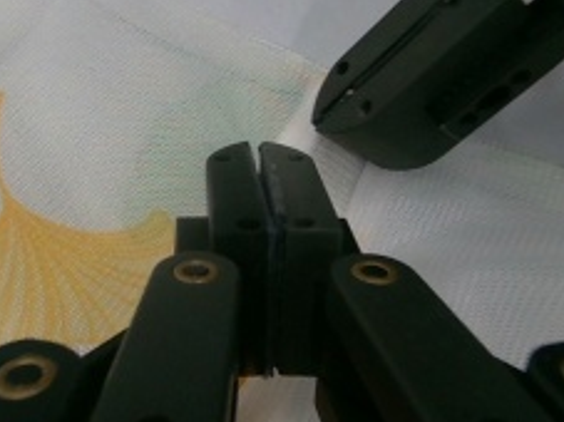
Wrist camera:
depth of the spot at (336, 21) 13.5 centimeters.
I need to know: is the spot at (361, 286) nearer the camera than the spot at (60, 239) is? Yep.
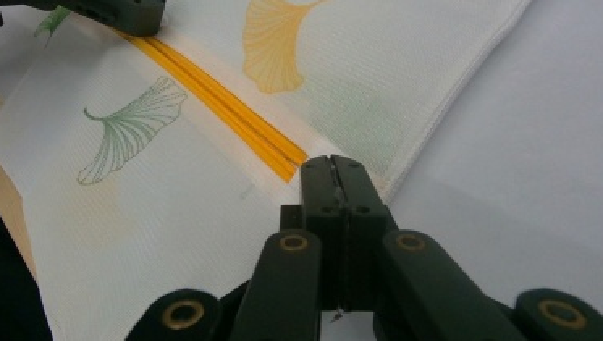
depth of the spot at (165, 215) 12.1 centimeters.
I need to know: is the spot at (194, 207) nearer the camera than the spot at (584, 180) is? Nope.
